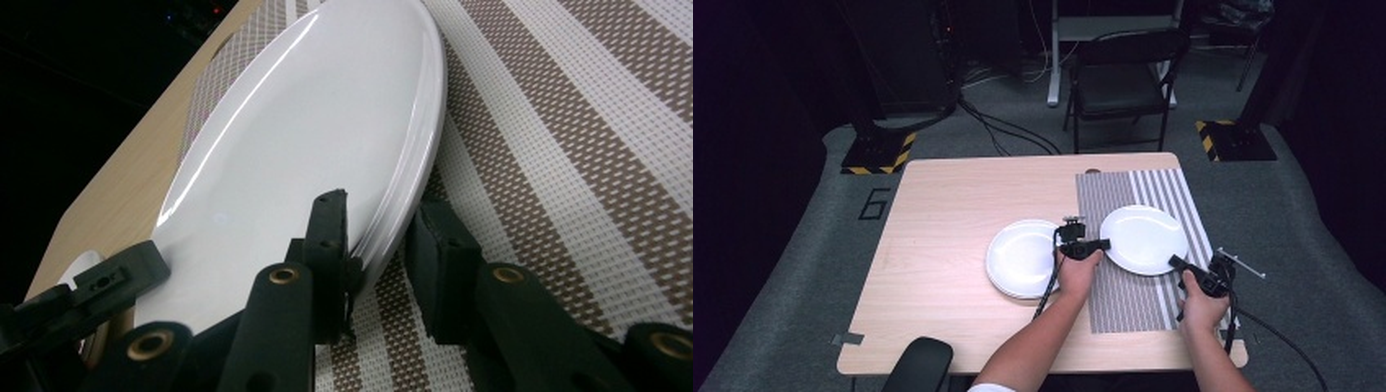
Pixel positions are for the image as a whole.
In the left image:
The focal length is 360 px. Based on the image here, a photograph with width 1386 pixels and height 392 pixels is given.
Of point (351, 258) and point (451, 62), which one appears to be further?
point (451, 62)

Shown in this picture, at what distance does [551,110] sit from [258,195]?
140mm

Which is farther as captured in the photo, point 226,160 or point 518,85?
point 226,160

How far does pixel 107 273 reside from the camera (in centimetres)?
18.4

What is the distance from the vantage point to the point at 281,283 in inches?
2.56

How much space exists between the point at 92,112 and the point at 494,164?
1.783 meters

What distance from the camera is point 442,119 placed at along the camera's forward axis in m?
0.085

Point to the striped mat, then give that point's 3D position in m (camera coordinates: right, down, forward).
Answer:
(573, 164), at (0.060, -0.008, 0.093)

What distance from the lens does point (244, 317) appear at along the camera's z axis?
57 mm

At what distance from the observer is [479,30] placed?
0.441 ft

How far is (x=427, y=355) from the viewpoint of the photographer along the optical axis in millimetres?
98

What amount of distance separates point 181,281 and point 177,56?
5.943ft

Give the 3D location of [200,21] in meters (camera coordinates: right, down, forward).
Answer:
(-0.727, -0.868, 1.764)

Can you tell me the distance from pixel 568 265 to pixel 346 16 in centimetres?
15.8

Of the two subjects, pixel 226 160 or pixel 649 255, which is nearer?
pixel 649 255

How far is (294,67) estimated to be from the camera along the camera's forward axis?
209mm

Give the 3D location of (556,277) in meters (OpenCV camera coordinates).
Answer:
(0.051, 0.020, 0.085)

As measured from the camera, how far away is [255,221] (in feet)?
0.602
